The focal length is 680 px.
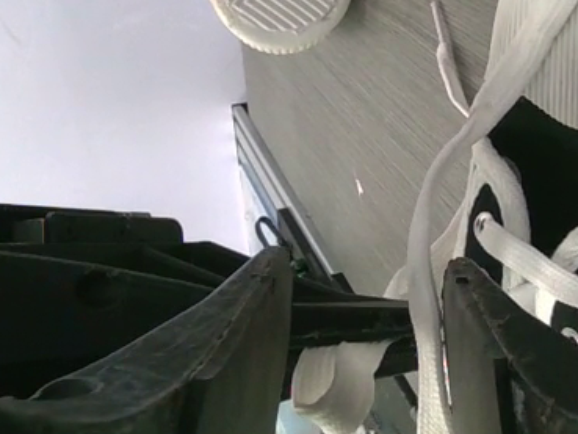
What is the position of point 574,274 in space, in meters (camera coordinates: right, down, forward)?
(0.065, 0.013, 0.148)

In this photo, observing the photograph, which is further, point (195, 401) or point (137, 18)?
point (137, 18)

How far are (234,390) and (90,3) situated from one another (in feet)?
2.246

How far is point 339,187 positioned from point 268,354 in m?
0.365

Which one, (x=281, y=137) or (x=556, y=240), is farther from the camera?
(x=281, y=137)

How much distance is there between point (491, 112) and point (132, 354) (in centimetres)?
11.0

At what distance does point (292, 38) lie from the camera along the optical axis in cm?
35.2

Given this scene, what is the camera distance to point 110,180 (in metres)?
0.822

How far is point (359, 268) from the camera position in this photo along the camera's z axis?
471 millimetres

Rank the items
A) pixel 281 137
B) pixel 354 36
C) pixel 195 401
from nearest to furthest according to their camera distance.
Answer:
pixel 195 401, pixel 354 36, pixel 281 137

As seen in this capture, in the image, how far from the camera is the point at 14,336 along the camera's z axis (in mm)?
134

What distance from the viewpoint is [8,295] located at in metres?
0.135

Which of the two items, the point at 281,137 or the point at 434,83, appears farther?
the point at 281,137

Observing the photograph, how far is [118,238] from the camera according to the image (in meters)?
0.188

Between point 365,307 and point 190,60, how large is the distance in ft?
2.122

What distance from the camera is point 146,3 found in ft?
2.350

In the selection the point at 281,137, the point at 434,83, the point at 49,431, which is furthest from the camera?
the point at 281,137

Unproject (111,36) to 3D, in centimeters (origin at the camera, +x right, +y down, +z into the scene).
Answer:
(-18.2, -18.9, 72.7)

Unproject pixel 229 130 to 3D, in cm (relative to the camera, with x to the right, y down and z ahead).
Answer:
(-6.9, -10.4, 82.8)

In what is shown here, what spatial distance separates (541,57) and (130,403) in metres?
0.123

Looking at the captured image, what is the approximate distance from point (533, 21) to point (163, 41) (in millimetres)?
641

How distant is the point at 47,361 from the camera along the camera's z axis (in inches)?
5.42

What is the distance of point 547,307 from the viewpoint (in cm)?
16.2
